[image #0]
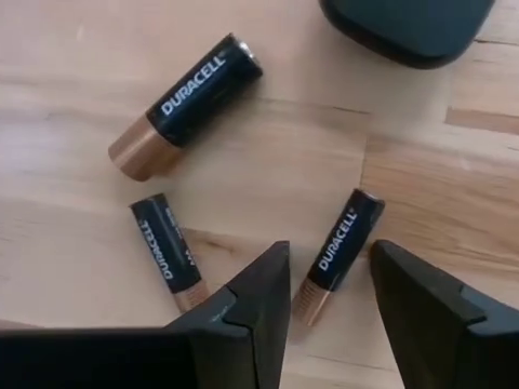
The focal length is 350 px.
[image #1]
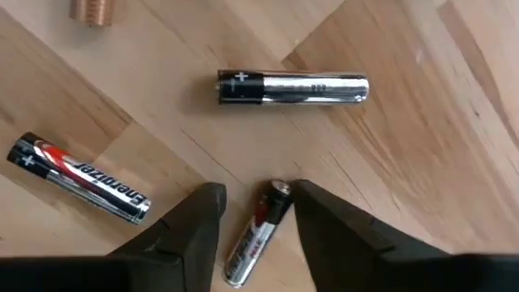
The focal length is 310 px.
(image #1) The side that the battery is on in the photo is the left.
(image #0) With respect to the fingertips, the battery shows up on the left side of the frame.
